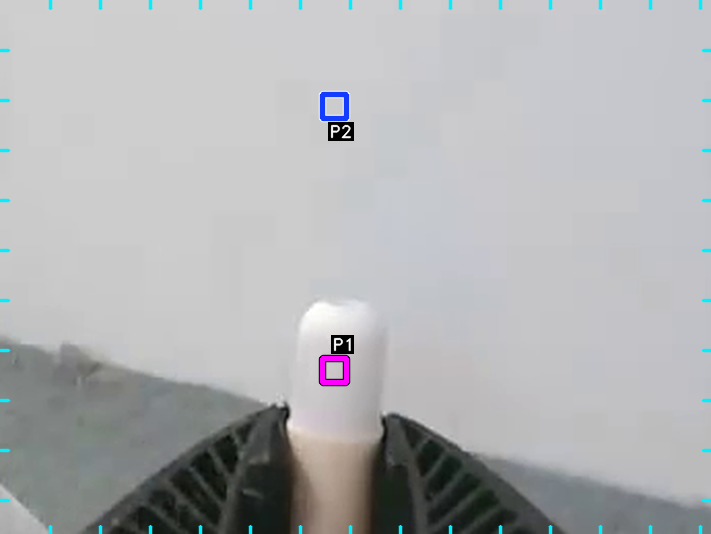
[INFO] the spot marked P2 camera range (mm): 514
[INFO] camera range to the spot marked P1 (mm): 123
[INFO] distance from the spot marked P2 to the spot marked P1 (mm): 405
